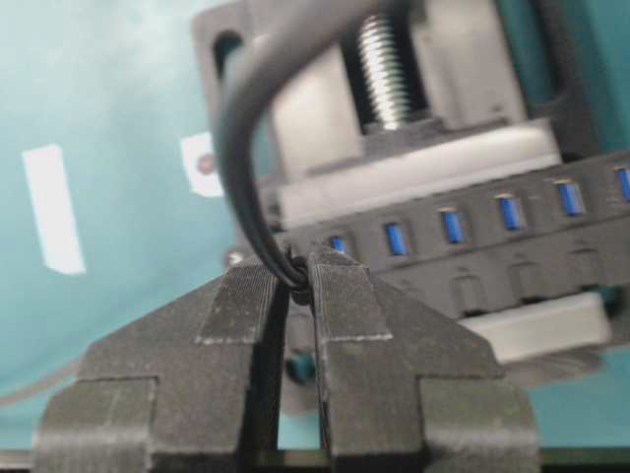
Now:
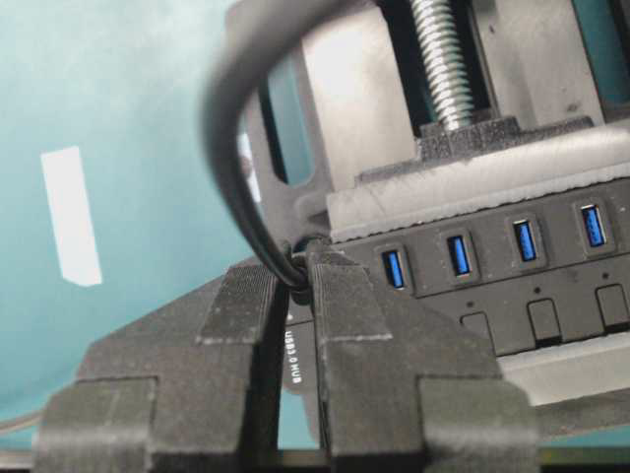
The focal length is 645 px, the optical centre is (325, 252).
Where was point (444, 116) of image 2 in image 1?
[381, 117]
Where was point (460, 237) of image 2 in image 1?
[394, 224]
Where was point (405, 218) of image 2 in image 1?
[348, 207]
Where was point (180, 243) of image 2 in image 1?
[154, 233]
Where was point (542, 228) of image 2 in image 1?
[466, 215]
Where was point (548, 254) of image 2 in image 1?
[471, 237]
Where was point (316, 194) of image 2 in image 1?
[273, 187]
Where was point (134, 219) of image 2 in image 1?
[111, 211]
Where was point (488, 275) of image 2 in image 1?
[419, 256]
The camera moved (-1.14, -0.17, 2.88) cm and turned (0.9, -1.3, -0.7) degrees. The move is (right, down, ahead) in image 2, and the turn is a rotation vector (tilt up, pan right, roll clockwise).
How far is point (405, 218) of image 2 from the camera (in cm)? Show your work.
Match in image 1: (348, 207)
Lens distortion: small
Without the rotation = (348, 207) rotated by (-0.9, 1.3, 0.7) degrees = (363, 218)
Parallax in x = 363 - 405 = -42 px
Pixels from centre = 363 - 325 = 38 px
Depth = (focal length * move right - pixels from centre * move ahead) / parallax = (645 * (-1.14) - 38 * 2.88) / (-42) = (-735.3 - 109.44) / (-42) = -844.74 / (-42) = 20.1 cm
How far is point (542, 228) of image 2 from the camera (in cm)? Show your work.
Match in image 1: (466, 215)
Lens distortion: small
Without the rotation = (466, 215) rotated by (-0.9, 1.3, 0.7) degrees = (482, 227)
Parallax in x = 482 - 542 = -60 px
Pixels from centre = 482 - 325 = 157 px
Depth = (focal length * move right - pixels from centre * move ahead) / parallax = (645 * (-1.14) - 157 * 2.88) / (-60) = (-735.3 - 452.16) / (-60) = -1187.46 / (-60) = 19.8 cm
